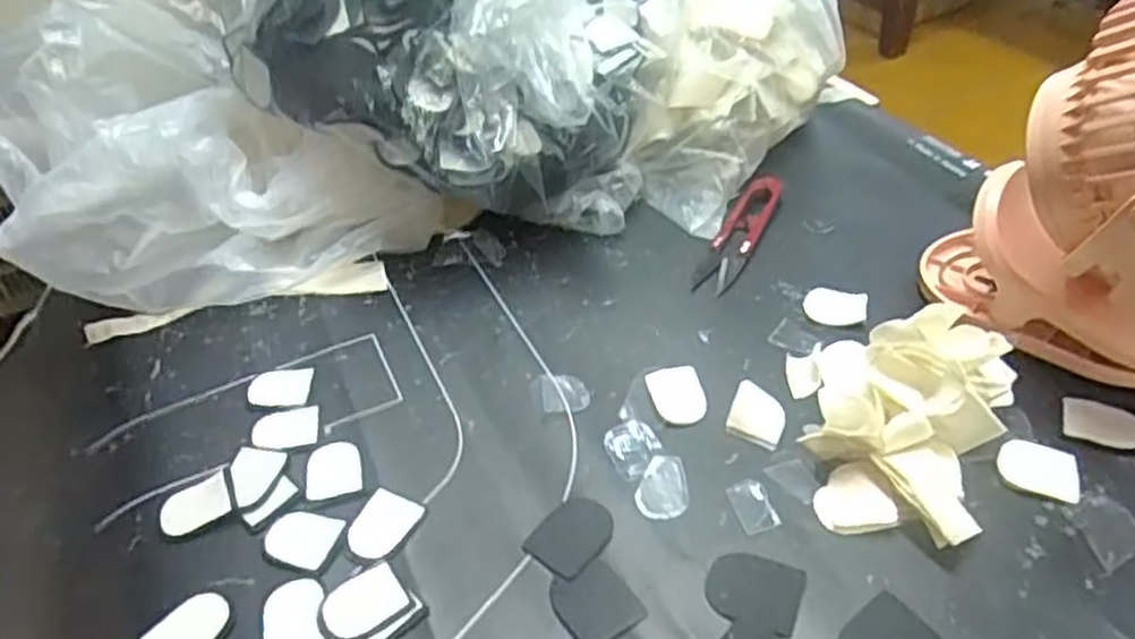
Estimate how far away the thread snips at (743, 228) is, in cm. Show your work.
Edges: (761, 176), (693, 291)
Physical size: about 7.6 cm
Size in pixels = sqrt((761 - 693)^2 + (291 - 176)^2) = 134 px
Focal length: about 840 px
Depth = focal length * physical size / size in pixels = 840 * 7.6 / 134 = 47.6 cm
